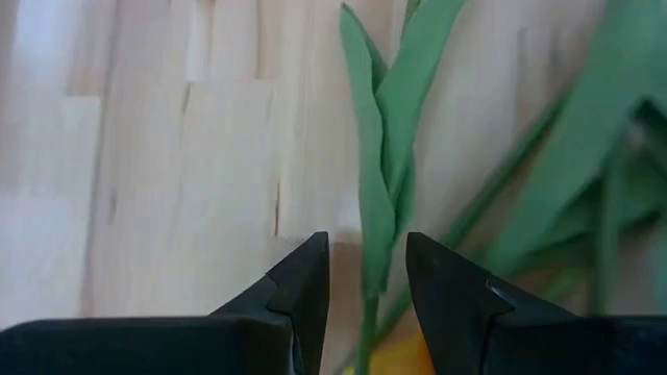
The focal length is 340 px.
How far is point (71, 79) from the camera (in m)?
0.156
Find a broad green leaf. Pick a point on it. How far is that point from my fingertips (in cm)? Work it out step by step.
Where the fingertips would meet: pixel (368, 249), depth: about 11.0 cm
Broad green leaf: pixel (606, 98), depth: about 9.7 cm
Ahead = object depth - fingertip depth = 9.7 - 11.0 = -1.3 cm
Right of the fingertips: about 6.8 cm
Down from the fingertips: about -4.6 cm
Straight-line distance = sqrt(ahead^2 + right^2 + down^2) = sqrt((-1.3)^2 + 6.8^2 + (-4.6)^2) = 8.3 cm
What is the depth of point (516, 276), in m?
0.104
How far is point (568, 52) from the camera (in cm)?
10.6
